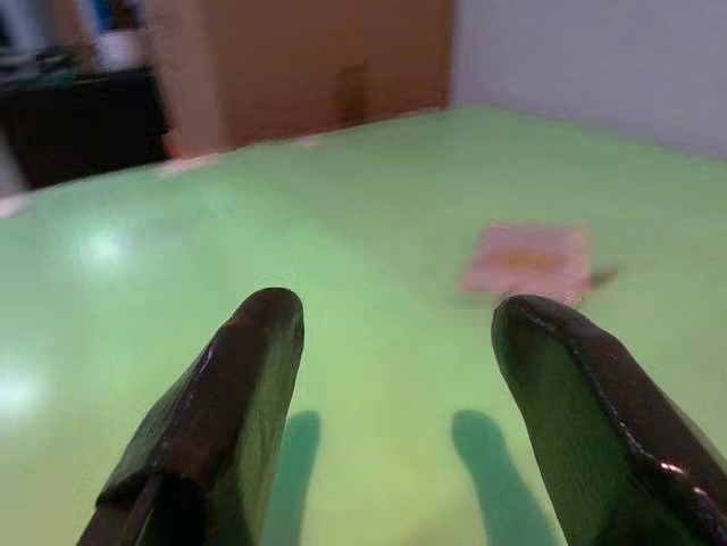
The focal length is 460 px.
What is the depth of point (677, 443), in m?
0.057
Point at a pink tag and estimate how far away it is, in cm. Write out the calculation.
Pixel: (541, 261)
Edge pixels: (474, 257), (588, 267)
Apparent size = √((588 − 474)² + (267 − 257)²) = 114 px
Real size ≈ 5.9 cm
Depth = focal length × real size / apparent size = 460 × 5.9 / 114 = 23.8 cm
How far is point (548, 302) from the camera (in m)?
0.090
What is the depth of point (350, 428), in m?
0.156
